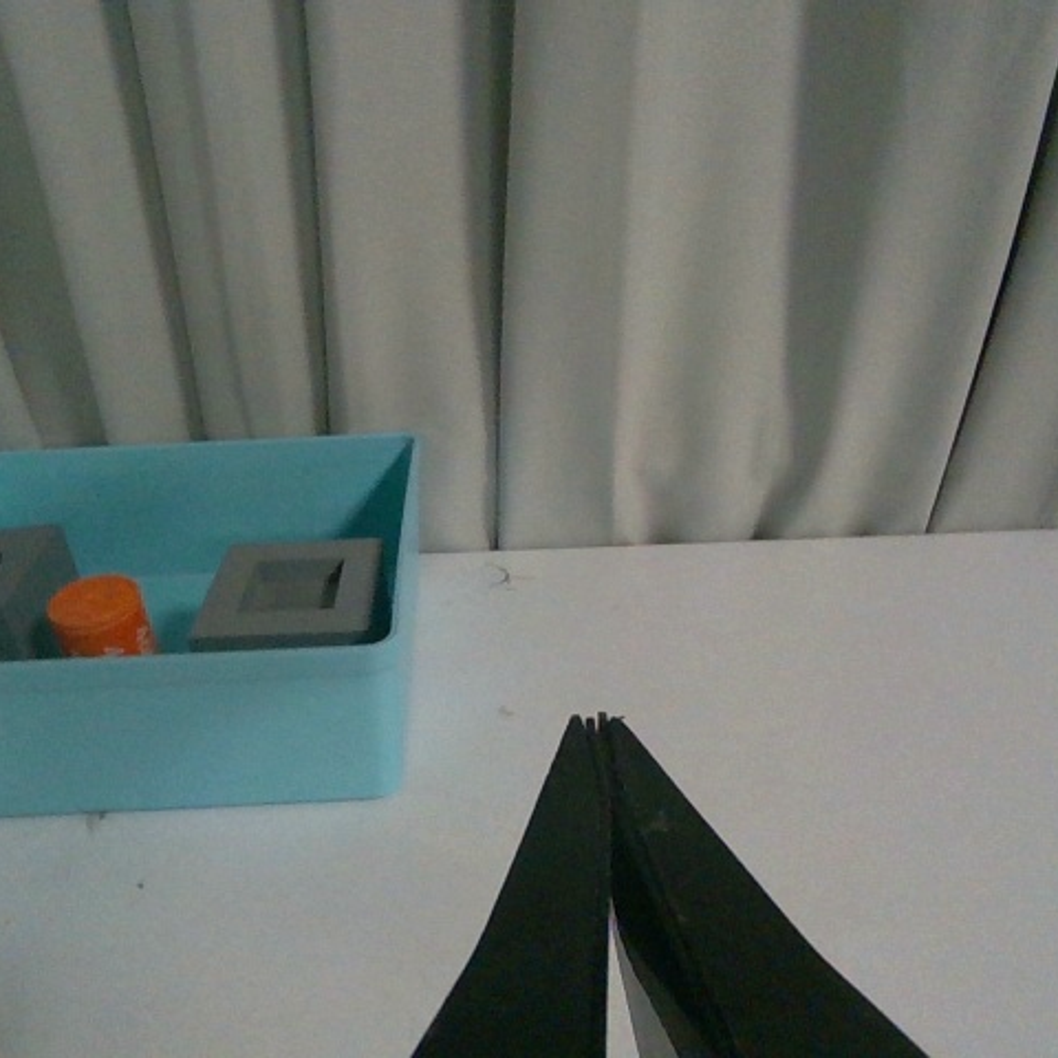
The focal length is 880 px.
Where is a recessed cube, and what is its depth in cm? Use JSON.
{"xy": [276, 594], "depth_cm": 47.7}
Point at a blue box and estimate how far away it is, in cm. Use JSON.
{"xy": [320, 748], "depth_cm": 42.0}
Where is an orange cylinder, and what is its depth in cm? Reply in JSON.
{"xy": [100, 618], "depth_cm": 44.7}
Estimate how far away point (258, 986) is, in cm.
36.1
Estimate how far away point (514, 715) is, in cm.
49.9
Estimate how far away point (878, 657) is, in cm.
53.2
